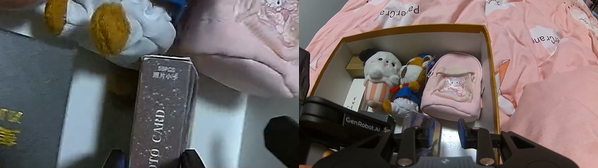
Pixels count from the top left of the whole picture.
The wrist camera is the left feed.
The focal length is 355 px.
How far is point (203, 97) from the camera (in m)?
0.238
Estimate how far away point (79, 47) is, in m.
0.183
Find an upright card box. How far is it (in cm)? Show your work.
Location: (159, 137)
Opposite edges: (129, 146), (181, 154)
Span in the image = √((181 - 129)² + (154 - 146)²) = 53 px
Actual span ≈ 2.1 cm
Distance from the camera = focal length × actual span / span in the image = 355 × 2.1 / 53 = 14.1 cm
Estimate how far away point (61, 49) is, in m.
0.149
